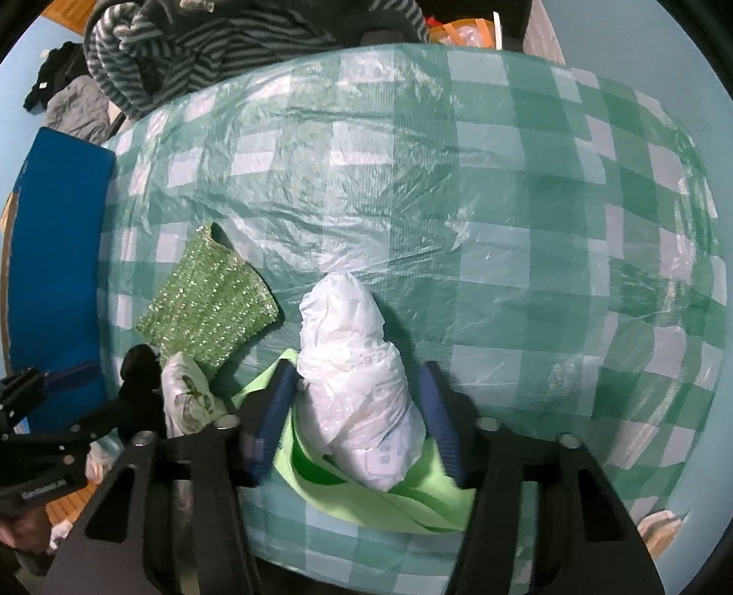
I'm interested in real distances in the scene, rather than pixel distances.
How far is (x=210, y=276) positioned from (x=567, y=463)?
18.1 cm

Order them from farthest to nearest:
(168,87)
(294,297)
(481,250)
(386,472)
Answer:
(168,87) > (294,297) > (481,250) > (386,472)

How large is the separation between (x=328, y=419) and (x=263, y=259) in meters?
0.098

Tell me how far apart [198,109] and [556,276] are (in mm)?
278

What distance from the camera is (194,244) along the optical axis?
0.509 feet

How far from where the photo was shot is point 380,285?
142 mm

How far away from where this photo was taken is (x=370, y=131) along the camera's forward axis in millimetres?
143

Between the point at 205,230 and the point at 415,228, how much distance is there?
0.398 ft

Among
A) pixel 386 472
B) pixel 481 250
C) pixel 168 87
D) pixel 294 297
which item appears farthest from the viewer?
pixel 168 87

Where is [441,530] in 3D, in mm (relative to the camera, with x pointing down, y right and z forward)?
(117, 39, 108)

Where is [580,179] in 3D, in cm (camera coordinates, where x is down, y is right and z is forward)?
(-6.3, 11.6, 11.6)

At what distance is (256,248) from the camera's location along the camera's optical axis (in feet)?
0.520

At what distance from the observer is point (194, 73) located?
30.9cm

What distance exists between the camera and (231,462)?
0.063 meters

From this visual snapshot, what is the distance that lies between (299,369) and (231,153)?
150 mm

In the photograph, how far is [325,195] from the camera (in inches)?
5.86

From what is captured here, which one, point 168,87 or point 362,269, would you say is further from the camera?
point 168,87

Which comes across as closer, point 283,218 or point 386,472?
point 386,472

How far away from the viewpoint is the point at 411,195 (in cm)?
13.9

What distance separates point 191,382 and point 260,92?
0.194m

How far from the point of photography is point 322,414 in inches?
4.05

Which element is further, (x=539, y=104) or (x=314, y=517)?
(x=314, y=517)

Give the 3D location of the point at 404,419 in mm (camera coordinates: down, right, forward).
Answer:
(49, 16, 109)
